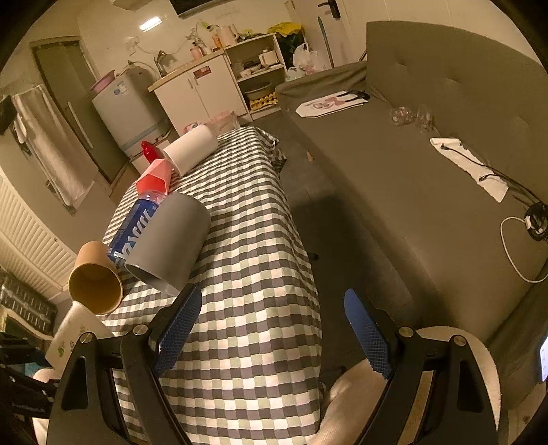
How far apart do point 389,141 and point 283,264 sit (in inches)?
25.21

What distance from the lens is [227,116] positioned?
1.563 metres

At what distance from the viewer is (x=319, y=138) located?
722 mm

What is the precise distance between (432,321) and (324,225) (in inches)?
25.13

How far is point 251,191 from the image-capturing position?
284 millimetres

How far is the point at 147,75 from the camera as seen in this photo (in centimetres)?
144.0

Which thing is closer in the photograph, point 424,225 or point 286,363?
point 286,363

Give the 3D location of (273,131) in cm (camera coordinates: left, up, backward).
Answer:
(0.1, 80.8, -159.9)

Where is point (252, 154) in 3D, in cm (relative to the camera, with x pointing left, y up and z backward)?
(3.8, 13.4, -35.7)

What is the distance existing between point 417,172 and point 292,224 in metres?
0.456

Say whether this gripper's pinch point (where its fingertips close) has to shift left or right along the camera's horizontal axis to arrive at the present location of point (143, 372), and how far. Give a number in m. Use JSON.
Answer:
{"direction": "left", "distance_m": 0.043}

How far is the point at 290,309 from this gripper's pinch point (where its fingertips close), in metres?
0.053

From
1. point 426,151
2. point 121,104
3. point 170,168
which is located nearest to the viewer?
point 170,168

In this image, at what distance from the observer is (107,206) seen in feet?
4.128

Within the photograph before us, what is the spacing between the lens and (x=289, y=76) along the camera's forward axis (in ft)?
5.229

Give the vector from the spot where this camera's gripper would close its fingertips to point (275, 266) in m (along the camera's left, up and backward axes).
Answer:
(0.000, 0.002, -0.071)

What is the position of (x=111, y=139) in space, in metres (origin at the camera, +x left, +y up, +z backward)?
(1.591, 0.885, -1.464)

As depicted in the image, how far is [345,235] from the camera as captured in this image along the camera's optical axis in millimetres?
850

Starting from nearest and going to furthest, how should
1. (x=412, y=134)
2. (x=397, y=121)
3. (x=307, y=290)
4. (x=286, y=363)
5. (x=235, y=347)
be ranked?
(x=286, y=363) < (x=235, y=347) < (x=307, y=290) < (x=412, y=134) < (x=397, y=121)

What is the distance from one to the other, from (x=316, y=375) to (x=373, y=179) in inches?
20.25

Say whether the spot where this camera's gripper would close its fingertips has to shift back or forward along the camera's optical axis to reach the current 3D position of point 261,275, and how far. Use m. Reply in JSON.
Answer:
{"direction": "forward", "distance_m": 0.068}

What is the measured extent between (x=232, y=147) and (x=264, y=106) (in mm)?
1711

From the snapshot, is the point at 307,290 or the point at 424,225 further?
the point at 424,225

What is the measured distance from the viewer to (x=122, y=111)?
1.311 metres

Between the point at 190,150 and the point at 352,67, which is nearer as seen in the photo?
the point at 190,150

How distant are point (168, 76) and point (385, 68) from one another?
5.620 feet

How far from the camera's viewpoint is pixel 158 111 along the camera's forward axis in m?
1.589
